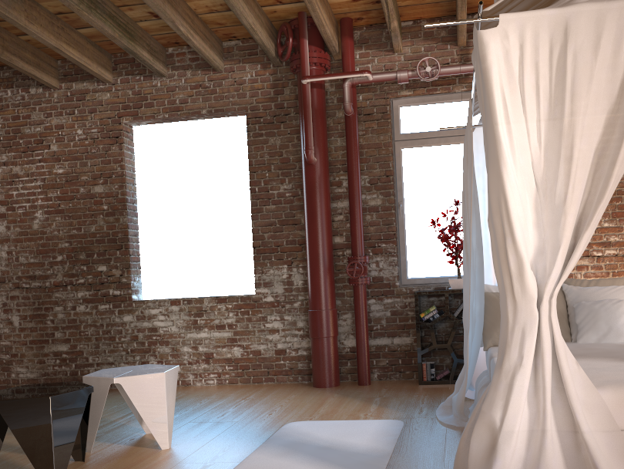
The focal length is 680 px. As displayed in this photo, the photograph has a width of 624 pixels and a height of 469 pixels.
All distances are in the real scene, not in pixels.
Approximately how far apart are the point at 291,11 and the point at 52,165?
295cm

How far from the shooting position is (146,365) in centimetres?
474

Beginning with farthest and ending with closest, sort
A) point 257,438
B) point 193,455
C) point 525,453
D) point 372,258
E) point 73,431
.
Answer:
point 372,258
point 257,438
point 193,455
point 73,431
point 525,453

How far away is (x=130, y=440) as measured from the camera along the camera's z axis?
15.1 ft

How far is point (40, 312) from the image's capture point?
7.18 metres

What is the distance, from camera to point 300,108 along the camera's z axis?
21.0ft

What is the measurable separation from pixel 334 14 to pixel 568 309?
3405 mm

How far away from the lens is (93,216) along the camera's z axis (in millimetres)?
7100

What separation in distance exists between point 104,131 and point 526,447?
5.63 meters

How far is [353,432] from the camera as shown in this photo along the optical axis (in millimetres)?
4348

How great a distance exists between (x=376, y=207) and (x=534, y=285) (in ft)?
12.3

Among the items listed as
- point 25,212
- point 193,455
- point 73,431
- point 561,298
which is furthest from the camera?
point 25,212

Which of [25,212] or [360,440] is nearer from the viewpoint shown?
[360,440]

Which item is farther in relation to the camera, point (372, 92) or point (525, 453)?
point (372, 92)

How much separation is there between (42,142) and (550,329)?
5993 millimetres

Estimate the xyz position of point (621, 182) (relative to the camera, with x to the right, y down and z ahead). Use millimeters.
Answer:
(2779, -470, 6009)

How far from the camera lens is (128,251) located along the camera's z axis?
23.0 ft

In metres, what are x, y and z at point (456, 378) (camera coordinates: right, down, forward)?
(1.32, 1.31, 6.06)

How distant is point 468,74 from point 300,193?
1920 millimetres

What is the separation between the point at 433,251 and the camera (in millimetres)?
6433

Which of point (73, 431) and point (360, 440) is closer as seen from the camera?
point (73, 431)

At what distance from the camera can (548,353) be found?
108 inches

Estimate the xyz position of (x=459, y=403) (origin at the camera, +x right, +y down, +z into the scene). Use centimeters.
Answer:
(97, 110, 433)
